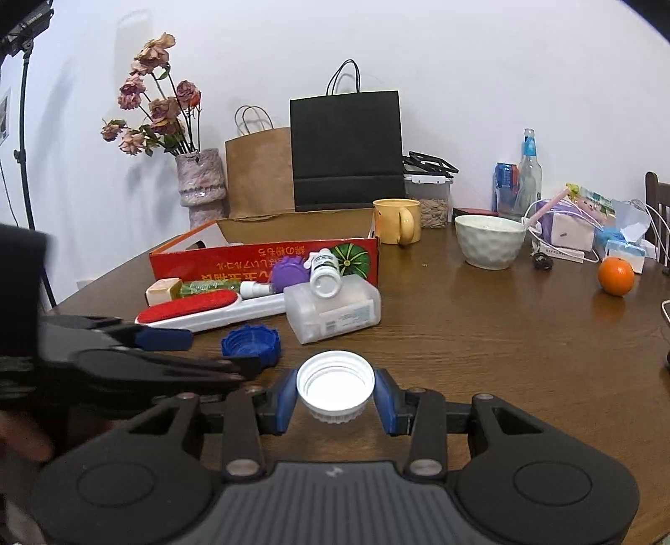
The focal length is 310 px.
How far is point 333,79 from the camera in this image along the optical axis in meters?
0.65

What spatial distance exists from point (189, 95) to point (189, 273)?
48.6cm

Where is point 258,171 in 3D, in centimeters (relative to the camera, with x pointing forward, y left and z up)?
(73.4, 20.2, 33.8)

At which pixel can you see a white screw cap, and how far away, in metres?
(335, 388), 0.144 metres

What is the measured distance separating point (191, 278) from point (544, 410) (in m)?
0.44

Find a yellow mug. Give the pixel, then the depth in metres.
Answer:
(398, 227), 0.561 metres

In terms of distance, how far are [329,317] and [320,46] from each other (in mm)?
753

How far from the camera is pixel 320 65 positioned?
0.64m

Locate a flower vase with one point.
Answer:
[201,185]

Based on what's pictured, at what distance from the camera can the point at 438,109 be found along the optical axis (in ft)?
2.12

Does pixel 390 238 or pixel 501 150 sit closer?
pixel 390 238

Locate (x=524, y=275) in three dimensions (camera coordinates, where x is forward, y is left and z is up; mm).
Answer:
(419, -291, 43)

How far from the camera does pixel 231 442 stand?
0.07m

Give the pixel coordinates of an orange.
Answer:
(616, 275)

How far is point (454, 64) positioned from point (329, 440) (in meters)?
0.85

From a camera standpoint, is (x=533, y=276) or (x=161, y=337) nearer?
(x=161, y=337)

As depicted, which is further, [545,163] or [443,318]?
[545,163]

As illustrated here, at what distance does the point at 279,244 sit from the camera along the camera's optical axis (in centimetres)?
36.9

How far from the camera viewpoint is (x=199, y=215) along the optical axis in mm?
768

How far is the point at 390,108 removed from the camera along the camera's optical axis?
57.7cm

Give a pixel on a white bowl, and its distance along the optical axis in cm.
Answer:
(490,241), 40.6 cm

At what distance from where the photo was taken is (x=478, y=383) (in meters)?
0.23
